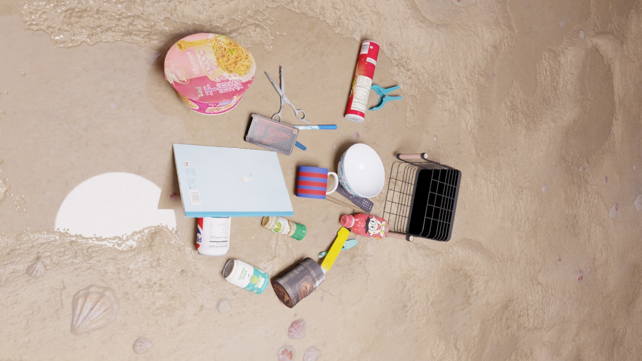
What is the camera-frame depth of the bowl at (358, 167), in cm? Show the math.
Edge pixels: (360, 143), (360, 197)
Physical size across the line of sight ≈ 14.3 cm
Size in pixels = 197 − 143 = 54 px
Focal length ≈ 460 px
Distance = focal length × physical size / size in pixels = 460 × 14.3 / 54 = 121.8 cm
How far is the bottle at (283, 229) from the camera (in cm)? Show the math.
Edge pixels: (262, 219), (305, 234)
Physical size across the line of sight ≈ 11.3 cm
Size in pixels = √((305 − 262)² + (234 − 219)²) = 46 px
Distance = focal length × physical size / size in pixels = 460 × 11.3 / 46 = 113.0 cm
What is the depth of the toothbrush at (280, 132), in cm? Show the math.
Edge pixels: (248, 129), (306, 148)
Physical size across the line of sight ≈ 14.8 cm
Size in pixels = √((306 − 248)² + (148 − 129)²) = 61 px
Distance = focal length × physical size / size in pixels = 460 × 14.8 / 61 = 111.6 cm
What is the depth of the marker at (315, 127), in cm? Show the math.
Edge pixels: (295, 127), (337, 127)
Physical size across the line of sight ≈ 10.9 cm
Size in pixels = 337 − 295 = 42 px
Distance = focal length × physical size / size in pixels = 460 × 10.9 / 42 = 119.4 cm
